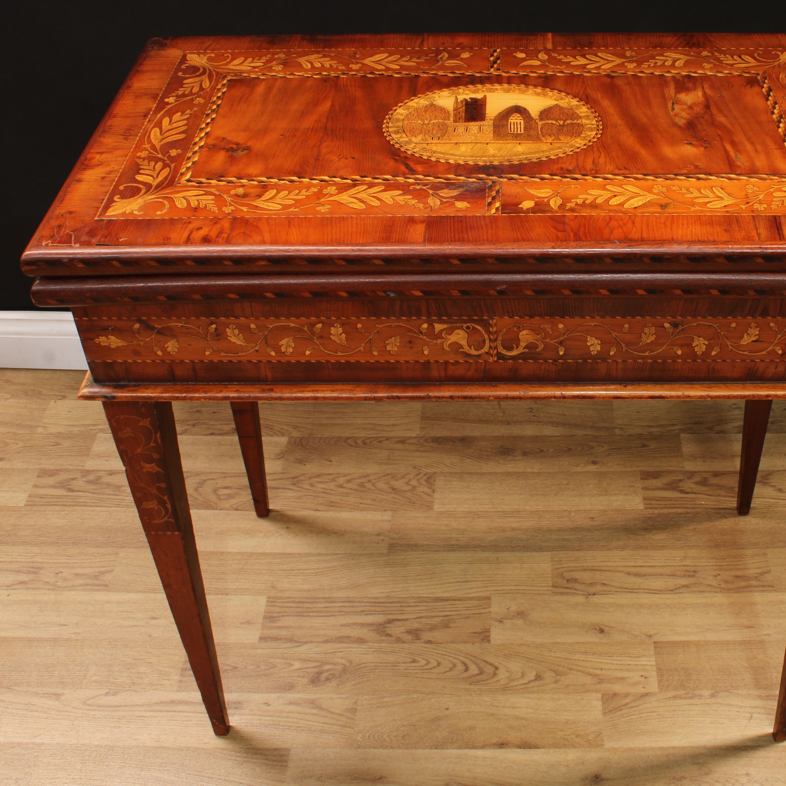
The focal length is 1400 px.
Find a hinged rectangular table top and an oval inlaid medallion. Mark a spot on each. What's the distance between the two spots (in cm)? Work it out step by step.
Hinged rectangular table top: at (491, 157), depth ≈ 145.0 cm
Oval inlaid medallion: at (493, 124), depth ≈ 150.6 cm
Difference in the image plane ≈ 4.5 cm
Depth difference = 150.6 − 145.0 = 5.6 cm
Distance = √(difference in the image plane² + depth difference²) = √(4.5² + 5.6²) = 7.2 cm
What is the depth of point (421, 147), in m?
1.466
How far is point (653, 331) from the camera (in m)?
1.355
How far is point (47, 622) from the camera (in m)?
1.869
